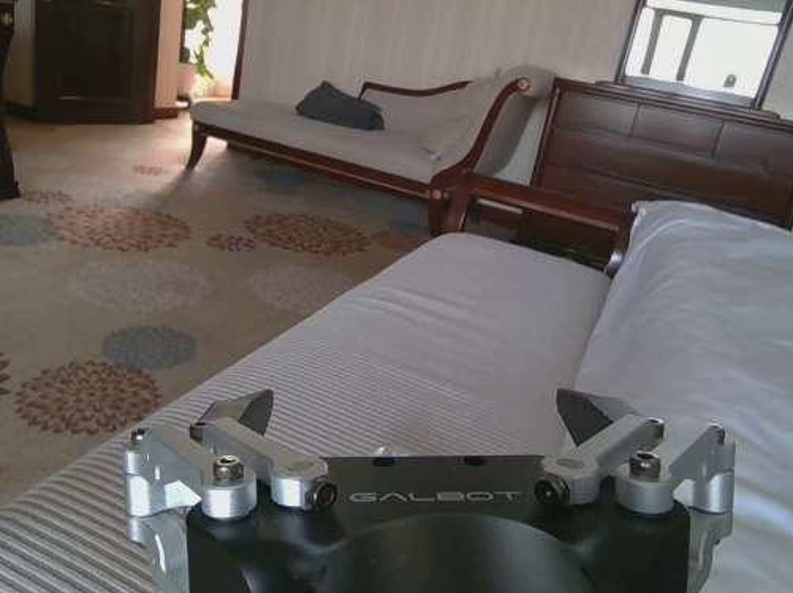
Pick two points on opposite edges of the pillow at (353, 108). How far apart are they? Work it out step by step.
Physical size ≈ 43.4 cm
Edge pixels: (305, 96), (382, 115)
Size in the image = sqrt((382 - 305)^2 + (115 - 96)^2) = 79 px
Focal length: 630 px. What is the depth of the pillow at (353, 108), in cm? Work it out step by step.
Depth = focal length * physical size / size in the image = 630 * 43.4 / 79 = 346.1 cm
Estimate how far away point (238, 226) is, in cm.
264.1
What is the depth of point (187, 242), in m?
2.353
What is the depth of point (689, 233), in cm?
124.1
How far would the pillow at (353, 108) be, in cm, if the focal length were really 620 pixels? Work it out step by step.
Depth = focal length * physical size / size in the image = 620 * 43.4 / 79 = 340.6 cm
